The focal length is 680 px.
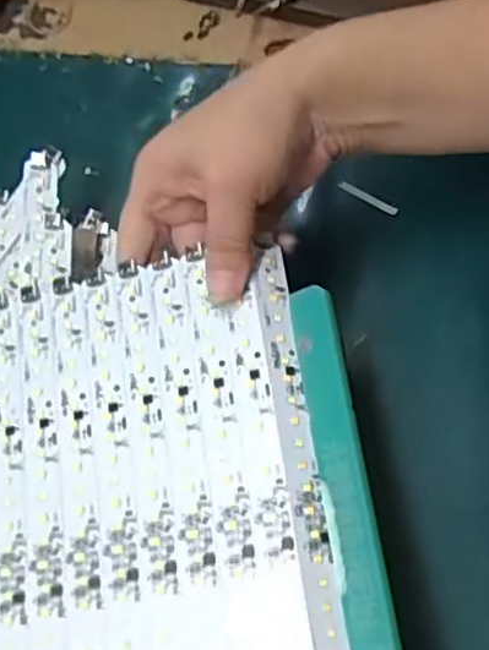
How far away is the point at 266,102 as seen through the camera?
30.8 cm

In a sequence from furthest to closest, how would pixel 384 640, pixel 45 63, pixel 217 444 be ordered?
pixel 45 63
pixel 217 444
pixel 384 640

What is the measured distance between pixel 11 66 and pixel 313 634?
39.8 cm

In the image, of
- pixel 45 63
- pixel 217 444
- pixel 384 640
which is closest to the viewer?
pixel 384 640

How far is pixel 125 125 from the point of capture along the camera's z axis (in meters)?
0.451

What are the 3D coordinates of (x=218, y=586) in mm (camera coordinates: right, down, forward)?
(-9, 110, 285)

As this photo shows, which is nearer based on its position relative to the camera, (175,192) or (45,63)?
(175,192)

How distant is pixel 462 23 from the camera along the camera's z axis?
1.041ft

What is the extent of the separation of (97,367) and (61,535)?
7.7 cm

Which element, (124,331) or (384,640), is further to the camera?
(124,331)

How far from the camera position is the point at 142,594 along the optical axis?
0.961ft

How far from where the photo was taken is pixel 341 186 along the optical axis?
0.416 metres

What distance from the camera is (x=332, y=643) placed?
0.888 ft

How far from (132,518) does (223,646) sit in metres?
0.068

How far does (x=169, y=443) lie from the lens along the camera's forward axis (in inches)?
12.29

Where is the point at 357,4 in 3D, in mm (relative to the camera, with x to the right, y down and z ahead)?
(75, -204, 439)

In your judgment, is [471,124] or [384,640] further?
[471,124]

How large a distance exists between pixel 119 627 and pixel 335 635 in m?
0.090

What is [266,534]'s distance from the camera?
0.286 metres

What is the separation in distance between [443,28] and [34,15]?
288 mm

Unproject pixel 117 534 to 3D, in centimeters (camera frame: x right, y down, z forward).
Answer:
(-5.3, 9.2, 30.6)

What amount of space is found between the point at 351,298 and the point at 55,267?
0.166 meters

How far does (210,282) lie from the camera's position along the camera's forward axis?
12.53 inches
